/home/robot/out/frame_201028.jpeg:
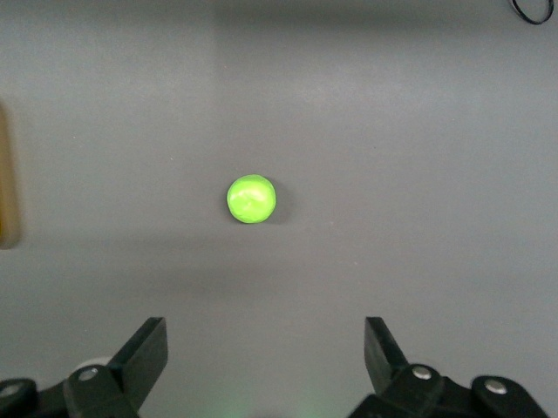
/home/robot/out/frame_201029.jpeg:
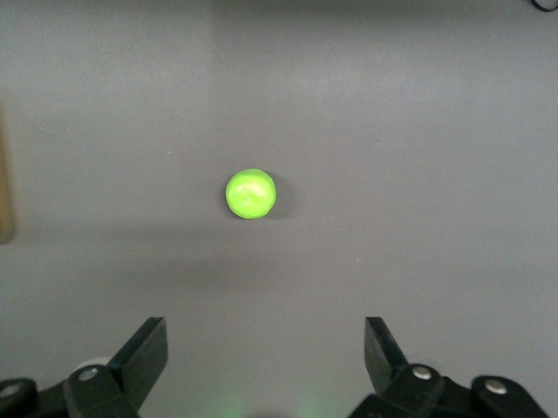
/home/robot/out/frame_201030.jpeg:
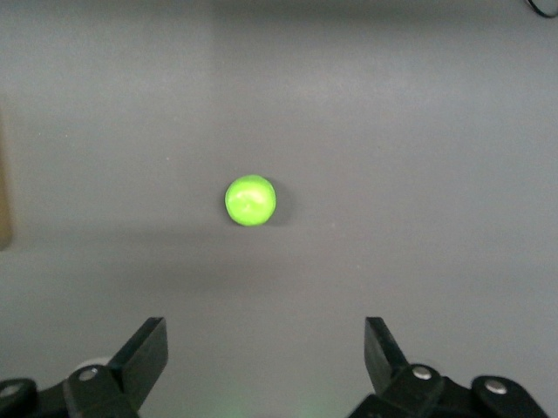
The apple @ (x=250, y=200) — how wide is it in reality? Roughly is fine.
approximately 8 cm
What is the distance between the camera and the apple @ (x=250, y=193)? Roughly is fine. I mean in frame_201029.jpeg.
approximately 50 cm
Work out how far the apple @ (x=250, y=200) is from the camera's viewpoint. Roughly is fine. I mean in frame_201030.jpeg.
approximately 49 cm
